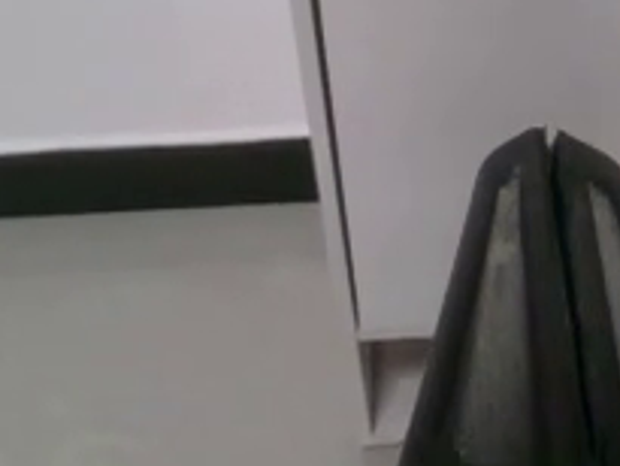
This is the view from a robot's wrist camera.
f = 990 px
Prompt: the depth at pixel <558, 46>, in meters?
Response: 0.408

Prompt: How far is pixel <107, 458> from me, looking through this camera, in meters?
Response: 0.668

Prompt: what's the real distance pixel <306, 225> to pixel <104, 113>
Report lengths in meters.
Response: 0.167

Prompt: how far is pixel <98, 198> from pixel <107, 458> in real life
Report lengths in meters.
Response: 0.206

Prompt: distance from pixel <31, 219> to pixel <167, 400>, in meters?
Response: 0.200

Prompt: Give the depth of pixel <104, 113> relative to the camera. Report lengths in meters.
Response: 0.736

